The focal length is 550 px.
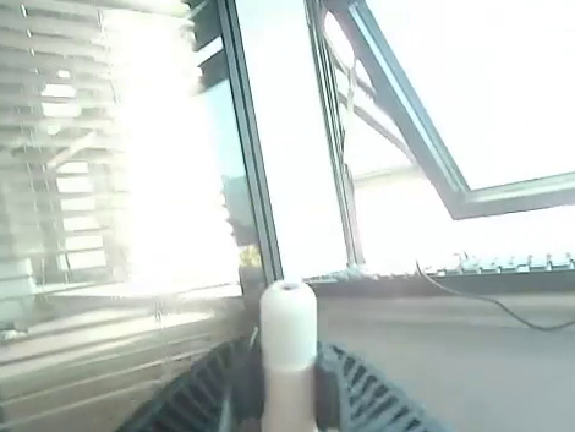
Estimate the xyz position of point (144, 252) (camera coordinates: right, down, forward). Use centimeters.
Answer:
(-20.2, 5.3, 79.9)

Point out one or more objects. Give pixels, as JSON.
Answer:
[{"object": "window", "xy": [529, 60]}]

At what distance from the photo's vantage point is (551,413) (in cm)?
53.7

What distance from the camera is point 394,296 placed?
676 mm

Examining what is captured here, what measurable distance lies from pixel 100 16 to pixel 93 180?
226 mm

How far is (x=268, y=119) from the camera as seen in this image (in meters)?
0.907

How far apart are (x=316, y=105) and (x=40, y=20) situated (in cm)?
42.6

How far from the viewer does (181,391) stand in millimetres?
106

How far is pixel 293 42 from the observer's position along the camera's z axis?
3.090 feet

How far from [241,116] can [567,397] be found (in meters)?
0.604

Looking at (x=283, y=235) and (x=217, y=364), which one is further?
(x=283, y=235)

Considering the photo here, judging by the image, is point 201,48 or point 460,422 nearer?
point 460,422

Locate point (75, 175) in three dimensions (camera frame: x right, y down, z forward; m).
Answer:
(-0.279, -0.053, 0.756)

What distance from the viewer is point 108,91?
0.791m

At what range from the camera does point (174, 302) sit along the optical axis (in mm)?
815

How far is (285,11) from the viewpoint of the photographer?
3.081 ft

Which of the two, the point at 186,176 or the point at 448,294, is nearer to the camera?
the point at 448,294

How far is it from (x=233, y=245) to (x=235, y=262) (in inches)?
1.09
